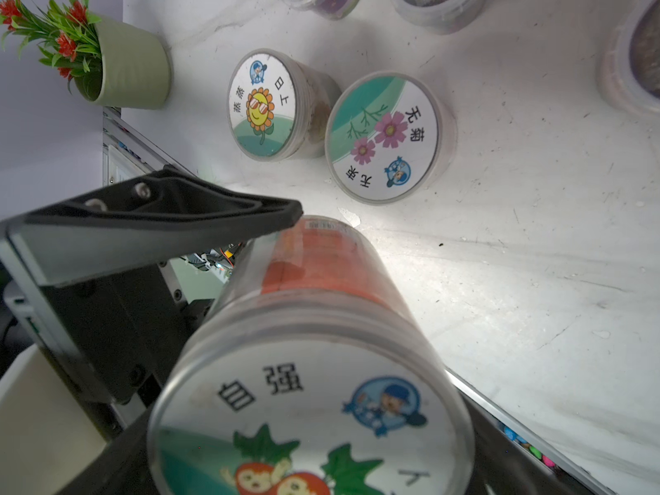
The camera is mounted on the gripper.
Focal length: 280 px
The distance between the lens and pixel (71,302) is 3.5 inches.
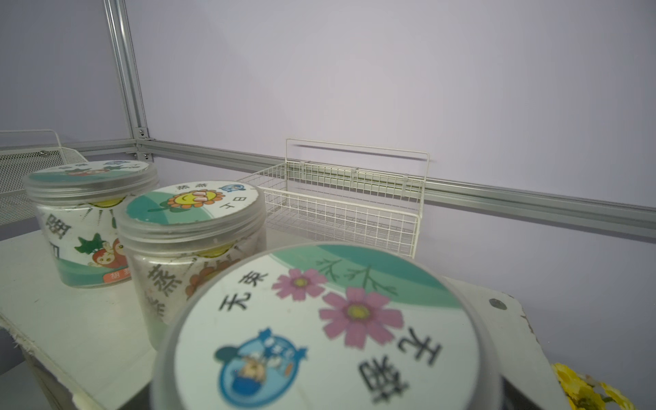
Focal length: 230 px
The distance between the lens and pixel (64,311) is 6.7 inches.
